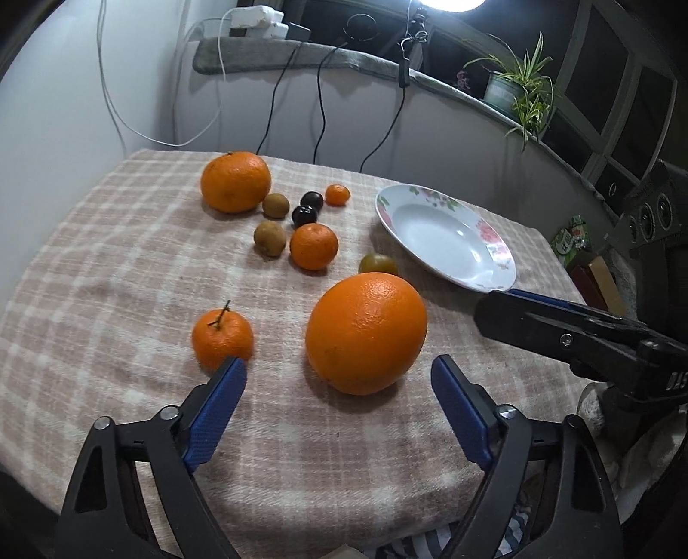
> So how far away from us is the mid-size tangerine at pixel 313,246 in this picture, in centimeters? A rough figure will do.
Approximately 20 cm
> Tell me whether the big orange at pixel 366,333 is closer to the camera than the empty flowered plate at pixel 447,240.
Yes
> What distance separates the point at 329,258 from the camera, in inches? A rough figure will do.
Approximately 8 in
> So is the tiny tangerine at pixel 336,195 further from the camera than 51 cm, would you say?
No
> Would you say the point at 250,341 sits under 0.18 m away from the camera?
Yes
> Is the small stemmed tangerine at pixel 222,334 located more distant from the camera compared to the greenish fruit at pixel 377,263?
No
